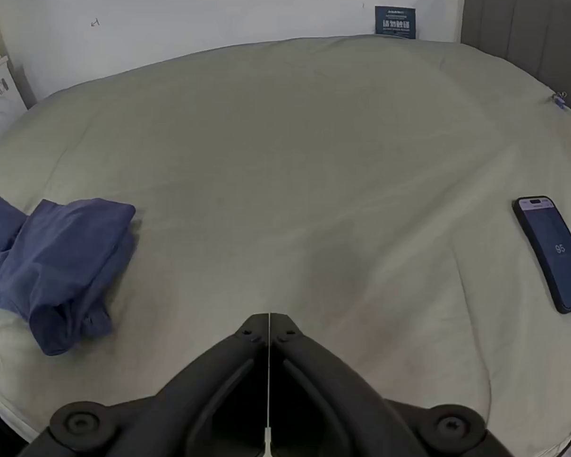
(1) The spot at (181, 58): less than 50 centimetres from camera? Answer yes or no.
Solution: no
(2) Guess how far the spot at (308, 328) is from the lens.
Solution: The camera is 20.0 centimetres from the spot at (308, 328).
(3) Quick check: how far is the spot at (308, 328) from the spot at (146, 325)?
Solution: roughly 13.8 centimetres
